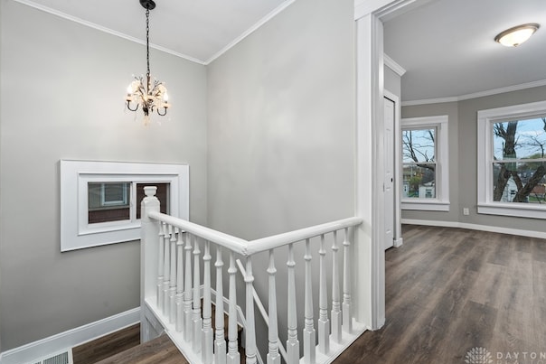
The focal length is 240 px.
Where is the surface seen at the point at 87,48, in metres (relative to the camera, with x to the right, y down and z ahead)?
(-1.78, -1.28, 2.35)

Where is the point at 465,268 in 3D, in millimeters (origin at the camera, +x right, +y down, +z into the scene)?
(2047, 922, 2586)

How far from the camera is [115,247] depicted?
2554 millimetres

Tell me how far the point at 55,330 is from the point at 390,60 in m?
4.49

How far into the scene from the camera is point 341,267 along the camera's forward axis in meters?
1.70

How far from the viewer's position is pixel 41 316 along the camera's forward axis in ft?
7.13

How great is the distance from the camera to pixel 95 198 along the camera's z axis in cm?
249

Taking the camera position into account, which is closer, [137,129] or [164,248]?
[164,248]

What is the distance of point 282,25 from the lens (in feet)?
6.96

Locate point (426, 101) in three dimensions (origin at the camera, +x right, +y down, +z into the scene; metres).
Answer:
(2.97, -1.56, 4.66)

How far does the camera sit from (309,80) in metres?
1.89

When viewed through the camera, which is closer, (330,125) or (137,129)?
(330,125)

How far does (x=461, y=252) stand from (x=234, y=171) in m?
3.07

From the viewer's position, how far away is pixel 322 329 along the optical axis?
53.1 inches

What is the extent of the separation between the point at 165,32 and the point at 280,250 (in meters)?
2.46

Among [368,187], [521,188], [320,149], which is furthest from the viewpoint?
[521,188]

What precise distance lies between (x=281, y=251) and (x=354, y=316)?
796 millimetres

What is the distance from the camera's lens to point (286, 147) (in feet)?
7.00

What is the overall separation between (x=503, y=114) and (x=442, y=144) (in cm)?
96

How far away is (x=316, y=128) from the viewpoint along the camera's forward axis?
6.09 ft

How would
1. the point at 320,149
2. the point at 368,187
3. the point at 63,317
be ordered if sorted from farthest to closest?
the point at 63,317 > the point at 320,149 > the point at 368,187

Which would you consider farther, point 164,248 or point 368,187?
point 164,248

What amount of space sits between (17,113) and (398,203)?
4.18 m
